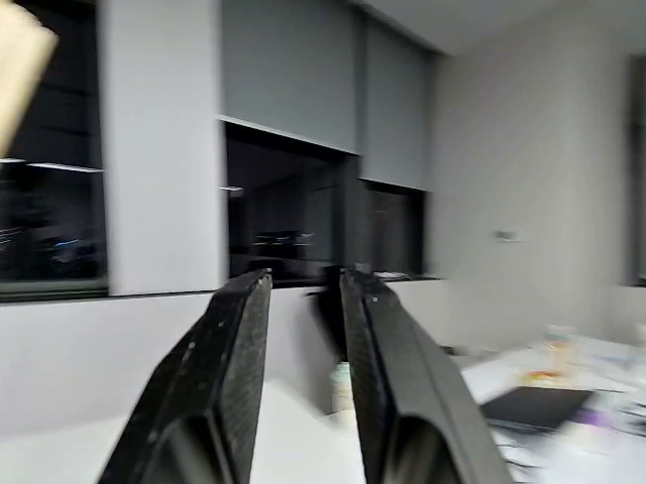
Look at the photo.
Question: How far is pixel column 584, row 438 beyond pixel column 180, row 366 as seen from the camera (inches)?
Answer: 24.9 inches.

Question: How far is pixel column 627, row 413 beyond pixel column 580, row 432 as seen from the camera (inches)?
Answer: 4.7 inches.

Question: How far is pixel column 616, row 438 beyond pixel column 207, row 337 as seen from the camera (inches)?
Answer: 25.8 inches.

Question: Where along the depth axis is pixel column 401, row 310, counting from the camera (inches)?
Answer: 2.8 inches.

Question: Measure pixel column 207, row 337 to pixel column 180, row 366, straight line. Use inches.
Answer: 0.3 inches.

